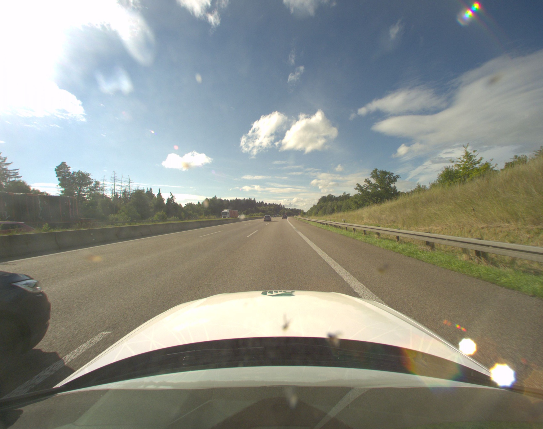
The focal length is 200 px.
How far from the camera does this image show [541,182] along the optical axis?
8.12m

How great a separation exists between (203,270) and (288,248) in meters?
4.46

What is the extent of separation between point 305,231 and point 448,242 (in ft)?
37.2

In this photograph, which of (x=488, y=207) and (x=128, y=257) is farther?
(x=488, y=207)

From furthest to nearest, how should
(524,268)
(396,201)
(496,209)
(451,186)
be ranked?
(396,201) > (451,186) > (496,209) > (524,268)

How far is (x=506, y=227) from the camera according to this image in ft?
25.2

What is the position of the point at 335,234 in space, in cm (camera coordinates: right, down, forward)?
(448, 153, 1512)

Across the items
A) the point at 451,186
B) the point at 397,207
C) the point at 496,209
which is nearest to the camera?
the point at 496,209

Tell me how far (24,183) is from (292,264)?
90131 mm

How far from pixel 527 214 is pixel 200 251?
12.2 meters

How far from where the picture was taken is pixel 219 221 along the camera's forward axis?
118 ft

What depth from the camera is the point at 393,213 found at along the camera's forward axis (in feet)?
52.3

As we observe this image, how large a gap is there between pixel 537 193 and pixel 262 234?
13.7 metres

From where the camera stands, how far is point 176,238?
13779mm

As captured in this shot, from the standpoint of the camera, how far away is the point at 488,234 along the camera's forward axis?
7.93 metres

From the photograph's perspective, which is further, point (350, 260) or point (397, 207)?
point (397, 207)

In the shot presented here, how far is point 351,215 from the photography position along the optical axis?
27.6 meters

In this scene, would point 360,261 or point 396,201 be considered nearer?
point 360,261

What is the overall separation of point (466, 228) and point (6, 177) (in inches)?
4312

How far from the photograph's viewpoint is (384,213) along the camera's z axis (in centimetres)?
1808

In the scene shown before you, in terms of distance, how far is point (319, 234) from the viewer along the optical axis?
14.8 meters

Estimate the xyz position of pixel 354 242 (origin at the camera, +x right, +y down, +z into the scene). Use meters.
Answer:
(4.07, 1.50, 10.48)

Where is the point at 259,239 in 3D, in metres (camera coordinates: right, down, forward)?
(-0.97, 1.60, 12.32)
